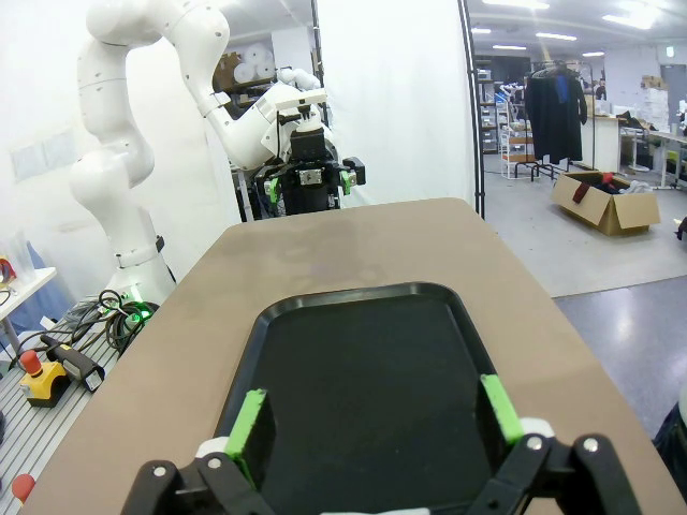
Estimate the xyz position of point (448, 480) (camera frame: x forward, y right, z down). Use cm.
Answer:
(24.5, 8.0, 15.1)

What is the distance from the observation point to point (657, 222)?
99.57 inches

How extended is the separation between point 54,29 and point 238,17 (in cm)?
309.1

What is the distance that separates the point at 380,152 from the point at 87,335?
1928mm

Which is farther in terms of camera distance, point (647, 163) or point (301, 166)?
point (647, 163)

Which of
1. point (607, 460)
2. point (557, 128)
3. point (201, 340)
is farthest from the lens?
point (557, 128)

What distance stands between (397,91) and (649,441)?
2194 mm

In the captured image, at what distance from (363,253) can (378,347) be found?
26.3 cm

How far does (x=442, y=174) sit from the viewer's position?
226.9 centimetres

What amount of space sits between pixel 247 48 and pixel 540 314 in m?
5.188

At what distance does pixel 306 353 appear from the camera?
1.378ft

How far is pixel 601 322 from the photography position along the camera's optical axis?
169.1cm

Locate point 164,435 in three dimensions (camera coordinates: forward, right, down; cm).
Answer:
(33.4, -16.7, 16.1)

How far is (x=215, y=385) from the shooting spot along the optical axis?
396mm

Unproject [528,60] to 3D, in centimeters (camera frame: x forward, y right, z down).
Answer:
(405.5, 244.2, -265.6)

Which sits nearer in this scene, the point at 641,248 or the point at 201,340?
the point at 201,340

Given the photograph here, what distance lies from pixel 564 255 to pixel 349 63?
1932 mm

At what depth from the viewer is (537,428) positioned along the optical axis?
0.300 feet

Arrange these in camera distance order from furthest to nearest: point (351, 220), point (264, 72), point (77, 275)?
point (264, 72) → point (77, 275) → point (351, 220)

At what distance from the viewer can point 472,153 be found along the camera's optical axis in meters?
2.189

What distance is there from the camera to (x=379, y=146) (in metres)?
2.249

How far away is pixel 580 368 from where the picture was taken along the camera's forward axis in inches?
12.17

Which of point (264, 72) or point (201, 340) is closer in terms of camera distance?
point (201, 340)
